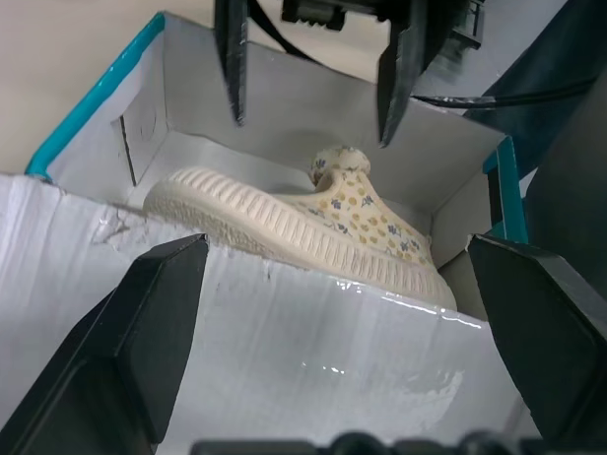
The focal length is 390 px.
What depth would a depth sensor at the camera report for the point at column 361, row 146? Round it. Roughly 25 centimetres
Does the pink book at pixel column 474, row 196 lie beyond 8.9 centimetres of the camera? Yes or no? Not in the image
